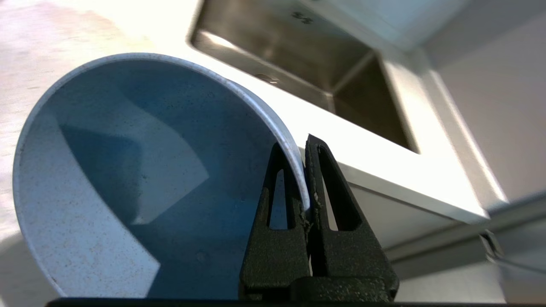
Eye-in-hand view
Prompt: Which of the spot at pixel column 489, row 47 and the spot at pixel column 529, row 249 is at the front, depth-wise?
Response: It's the spot at pixel column 529, row 249.

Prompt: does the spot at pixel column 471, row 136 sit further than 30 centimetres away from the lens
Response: yes

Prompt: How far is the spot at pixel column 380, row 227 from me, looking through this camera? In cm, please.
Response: The spot at pixel column 380, row 227 sits about 68.5 centimetres away.

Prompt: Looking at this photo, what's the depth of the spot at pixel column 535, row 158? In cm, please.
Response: 51.4 centimetres from the camera.

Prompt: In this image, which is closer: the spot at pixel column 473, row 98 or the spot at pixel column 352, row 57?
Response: It's the spot at pixel column 473, row 98.

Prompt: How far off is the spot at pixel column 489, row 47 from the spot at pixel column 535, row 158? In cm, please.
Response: approx 28.5 centimetres

